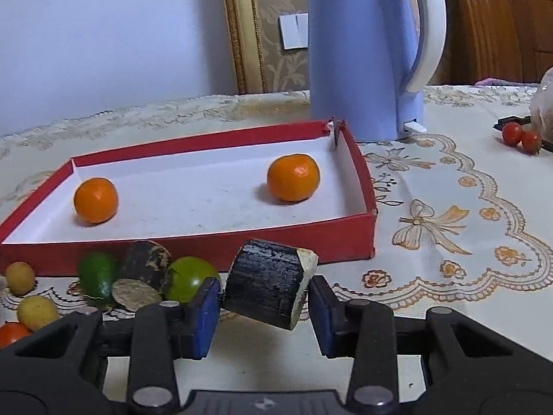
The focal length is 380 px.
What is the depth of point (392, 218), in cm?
27.8
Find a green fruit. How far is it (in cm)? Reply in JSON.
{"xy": [188, 272], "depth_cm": 20.7}
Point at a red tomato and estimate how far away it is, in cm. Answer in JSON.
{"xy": [12, 331], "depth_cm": 18.2}
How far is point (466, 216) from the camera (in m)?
0.27
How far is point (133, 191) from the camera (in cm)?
37.5
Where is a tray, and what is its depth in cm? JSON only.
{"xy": [196, 195], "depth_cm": 35.1}
